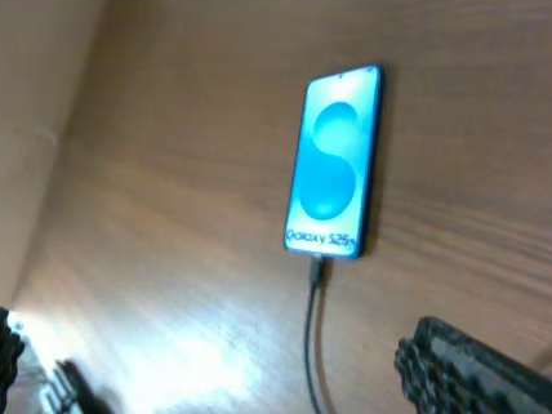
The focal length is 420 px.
### what is distance of the phone at (325, 228) to the camera
Roughly is fine.
13 inches

### How far does the phone at (325, 228) extend at its longest? Roughly is fine.
6 inches

